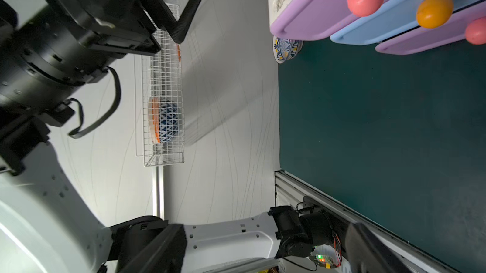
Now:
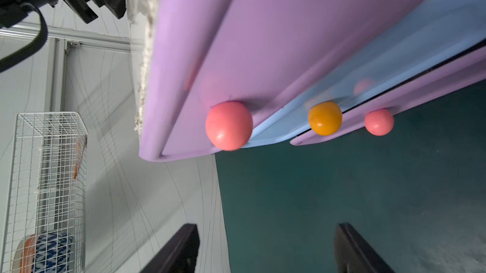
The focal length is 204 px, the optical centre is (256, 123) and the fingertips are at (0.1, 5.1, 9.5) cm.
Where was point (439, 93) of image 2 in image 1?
out of view
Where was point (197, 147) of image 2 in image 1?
[311, 30]
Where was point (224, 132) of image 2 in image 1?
out of view
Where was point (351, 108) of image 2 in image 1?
[460, 9]
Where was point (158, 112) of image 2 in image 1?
out of view
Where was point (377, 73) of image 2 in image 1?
out of view
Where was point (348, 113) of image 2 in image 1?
[455, 14]
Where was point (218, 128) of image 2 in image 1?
out of view
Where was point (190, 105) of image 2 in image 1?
out of view
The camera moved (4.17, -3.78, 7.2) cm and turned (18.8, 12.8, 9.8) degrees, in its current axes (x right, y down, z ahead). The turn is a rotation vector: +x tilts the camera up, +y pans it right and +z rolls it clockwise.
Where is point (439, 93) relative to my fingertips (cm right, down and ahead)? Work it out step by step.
Same point in image 1: out of view, so can't triangulate
Depth by eye ≈ 17.2 cm
Right of the camera = (x − centre x) × depth / focal length = (439 − 256) × 17.2 / 204 = 15.4 cm
Down from the camera = (y − centre y) × depth / focal length = (93 − 123) × 17.2 / 204 = -2.5 cm
Offset = (right, down, depth) − fingertips = (15.4, -2.5, 17.2) − (0.1, 5.1, 9.5) = (15.3, -7.6, 7.7) cm
Is that point where the fingertips would close? no
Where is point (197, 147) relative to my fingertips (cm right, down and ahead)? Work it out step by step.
Same point in image 1: (311, 30)
Lens distortion: small
With the camera's turn undone = (311, 30) rotated by (-18.8, -12.8, -9.8) degrees = (252, 101)
Shift in x = 252 − 197 = 55 px
Pixels from centre = 252 − 256 = -4 px
Depth = (focal length × move right − pixels from centre × move ahead) / shift = (204 × 4.17 − (-4) × 7.2) / 55 = (850.68 − (-28.8)) / 55 = 879.48 / 55 = 16.0 cm
Right of the camera = (x − centre x) × depth / focal length = (197 − 256) × 16.0 / 204 = -4.6 cm
Down from the camera = (y − centre y) × depth / focal length = (147 − 123) × 16.0 / 204 = 1.9 cm
Offset = (right, down, depth) − fingertips = (-4.6, 1.9, 16.0) − (0.1, 5.1, 9.5) = (-4.7, -3.2, 6.5) cm
Is that point where the fingertips would close? no
